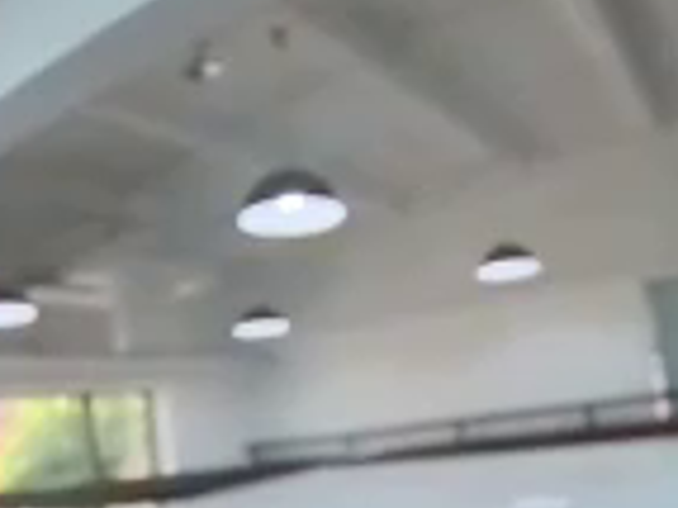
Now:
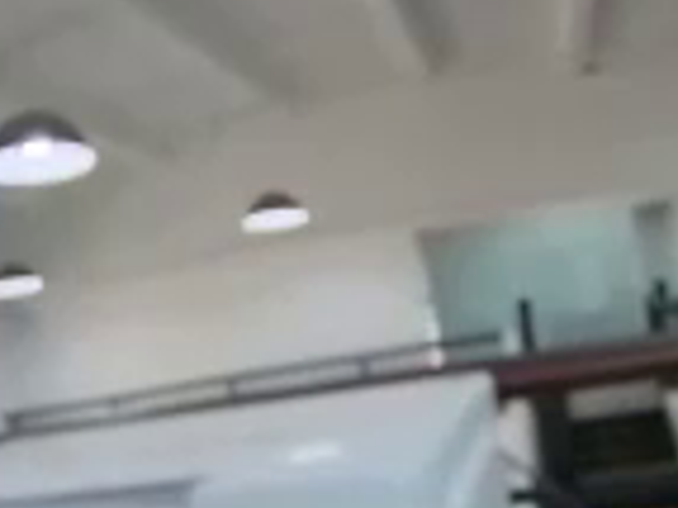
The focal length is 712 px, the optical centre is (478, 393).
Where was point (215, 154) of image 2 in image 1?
[453, 207]
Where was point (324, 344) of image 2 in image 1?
[553, 392]
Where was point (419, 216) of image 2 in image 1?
[649, 265]
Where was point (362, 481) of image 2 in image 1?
out of view
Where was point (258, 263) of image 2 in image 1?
[490, 311]
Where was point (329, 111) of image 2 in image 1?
[560, 164]
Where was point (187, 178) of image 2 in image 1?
[426, 229]
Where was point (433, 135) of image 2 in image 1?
[664, 186]
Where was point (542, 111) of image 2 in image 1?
out of view
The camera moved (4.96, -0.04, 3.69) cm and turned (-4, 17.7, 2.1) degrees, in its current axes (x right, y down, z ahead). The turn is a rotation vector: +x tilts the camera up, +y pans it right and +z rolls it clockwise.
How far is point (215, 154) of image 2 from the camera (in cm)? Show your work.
Match in image 1: (453, 207)
Lens distortion: too large to triangulate
Depth by eye ≈ 532.3 cm
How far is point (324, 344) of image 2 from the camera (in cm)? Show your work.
Match in image 1: (553, 392)
Lens distortion: small
Corrected for the turn = (553, 392) rotated by (4, -17.7, -2.1) degrees = (330, 343)
Shift in x = 330 − 324 = 6 px, too small to triangulate
Depth by eye ≈ 534.7 cm
